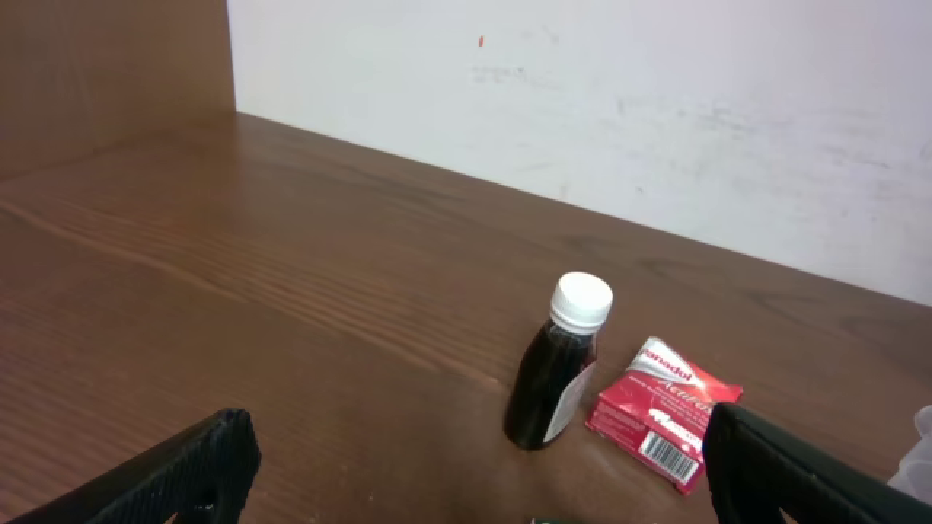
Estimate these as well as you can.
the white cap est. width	3cm
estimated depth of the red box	29cm
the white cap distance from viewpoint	24cm
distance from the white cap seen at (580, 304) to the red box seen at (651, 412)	10cm
